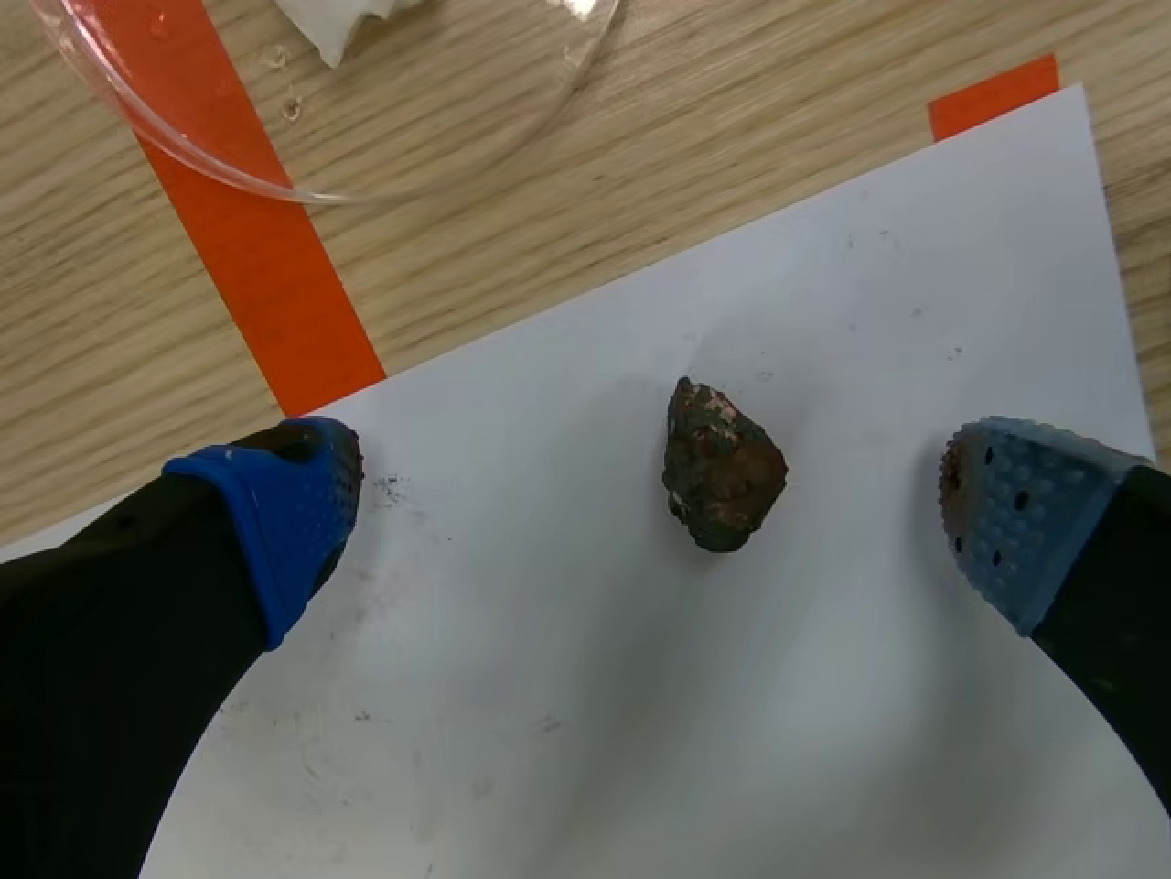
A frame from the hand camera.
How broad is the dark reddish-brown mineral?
2.0 cm, roughly.
